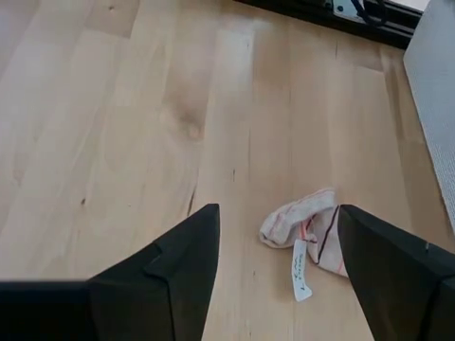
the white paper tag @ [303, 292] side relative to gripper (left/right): Right
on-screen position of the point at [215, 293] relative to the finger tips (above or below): Below
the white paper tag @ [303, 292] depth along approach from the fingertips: 125 mm
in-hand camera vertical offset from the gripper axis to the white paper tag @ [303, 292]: 144 mm down
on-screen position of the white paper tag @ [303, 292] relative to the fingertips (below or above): Below
